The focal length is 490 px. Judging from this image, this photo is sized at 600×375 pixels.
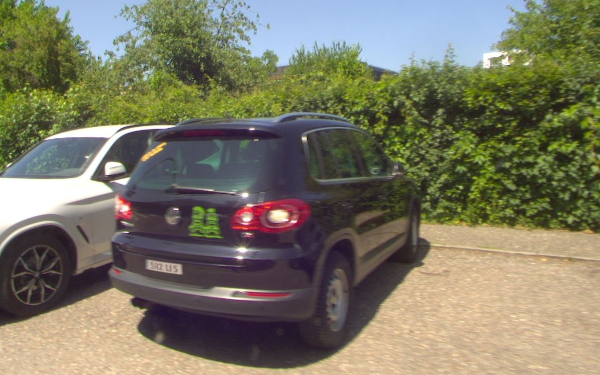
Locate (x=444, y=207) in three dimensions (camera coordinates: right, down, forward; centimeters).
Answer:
(217, 29, 791)

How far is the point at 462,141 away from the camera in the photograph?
25.3 feet

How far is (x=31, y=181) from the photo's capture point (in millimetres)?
4602

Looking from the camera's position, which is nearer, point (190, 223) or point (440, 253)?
point (190, 223)

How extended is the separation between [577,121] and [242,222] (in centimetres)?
577

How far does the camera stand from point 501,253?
6.29 meters

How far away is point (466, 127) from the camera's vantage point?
7816mm

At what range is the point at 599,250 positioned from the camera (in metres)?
6.34

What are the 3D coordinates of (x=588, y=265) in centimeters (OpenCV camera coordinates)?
(311, 81, 591)

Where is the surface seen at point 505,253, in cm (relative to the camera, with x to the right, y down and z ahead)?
(240, 74, 626)

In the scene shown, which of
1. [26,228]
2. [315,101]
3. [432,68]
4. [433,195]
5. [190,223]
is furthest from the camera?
[432,68]

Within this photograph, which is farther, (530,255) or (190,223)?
(530,255)

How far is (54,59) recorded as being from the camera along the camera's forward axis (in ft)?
55.3

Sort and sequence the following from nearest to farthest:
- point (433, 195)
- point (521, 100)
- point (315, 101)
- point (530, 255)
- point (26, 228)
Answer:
1. point (26, 228)
2. point (530, 255)
3. point (521, 100)
4. point (433, 195)
5. point (315, 101)

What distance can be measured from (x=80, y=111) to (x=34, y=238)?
27.5 feet

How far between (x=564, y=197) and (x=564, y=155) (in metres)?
0.58

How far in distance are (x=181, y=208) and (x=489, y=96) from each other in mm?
5626

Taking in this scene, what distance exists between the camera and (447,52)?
7.72 metres

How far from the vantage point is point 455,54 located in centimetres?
796

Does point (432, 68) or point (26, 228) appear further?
point (432, 68)

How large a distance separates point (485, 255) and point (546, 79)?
2.79 meters

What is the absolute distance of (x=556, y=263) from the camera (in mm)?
5977

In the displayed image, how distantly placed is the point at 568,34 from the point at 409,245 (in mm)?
5531
